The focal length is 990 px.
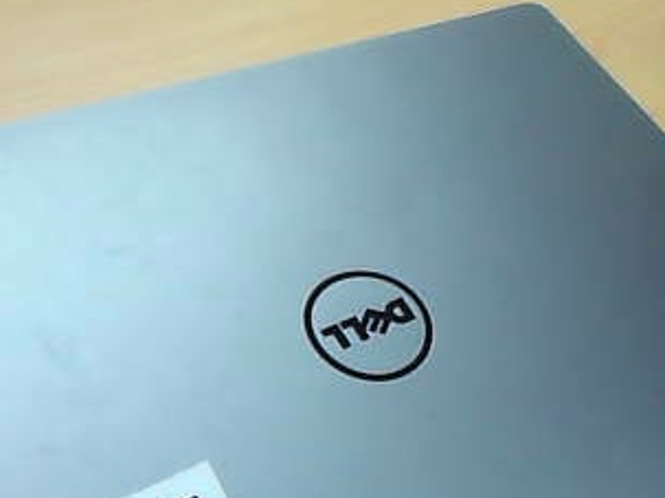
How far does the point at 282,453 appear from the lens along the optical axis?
0.897 feet

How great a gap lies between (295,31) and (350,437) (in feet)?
0.653

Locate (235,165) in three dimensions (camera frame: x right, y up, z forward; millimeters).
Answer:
(-32, 28, 334)

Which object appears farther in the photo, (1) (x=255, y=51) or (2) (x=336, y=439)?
(1) (x=255, y=51)

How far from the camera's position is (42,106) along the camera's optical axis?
14.33 inches

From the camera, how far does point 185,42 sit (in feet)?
1.310

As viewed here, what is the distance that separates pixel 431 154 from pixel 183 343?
0.391ft

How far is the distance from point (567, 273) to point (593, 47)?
0.527ft

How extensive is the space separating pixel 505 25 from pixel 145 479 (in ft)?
0.808

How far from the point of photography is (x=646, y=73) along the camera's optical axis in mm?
446

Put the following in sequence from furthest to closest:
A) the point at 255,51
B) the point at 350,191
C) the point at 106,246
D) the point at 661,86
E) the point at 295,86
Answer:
1. the point at 661,86
2. the point at 255,51
3. the point at 295,86
4. the point at 350,191
5. the point at 106,246

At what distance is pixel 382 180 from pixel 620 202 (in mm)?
90

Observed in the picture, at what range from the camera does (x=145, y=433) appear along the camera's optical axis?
270 mm

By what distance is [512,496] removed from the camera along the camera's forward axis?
0.910 feet

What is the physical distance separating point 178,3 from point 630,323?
0.731 feet

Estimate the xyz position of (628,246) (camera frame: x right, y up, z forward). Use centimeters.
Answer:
(10.5, 0.1, 34.6)

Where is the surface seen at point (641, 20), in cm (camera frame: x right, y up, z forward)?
(15.0, 11.1, 47.1)

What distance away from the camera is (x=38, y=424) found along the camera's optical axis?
26.6cm

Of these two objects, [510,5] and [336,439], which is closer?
[336,439]

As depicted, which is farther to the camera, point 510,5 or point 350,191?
point 510,5

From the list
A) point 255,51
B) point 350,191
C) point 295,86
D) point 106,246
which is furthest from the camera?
point 255,51

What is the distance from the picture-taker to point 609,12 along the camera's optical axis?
47.1 centimetres

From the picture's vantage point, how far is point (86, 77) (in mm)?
377
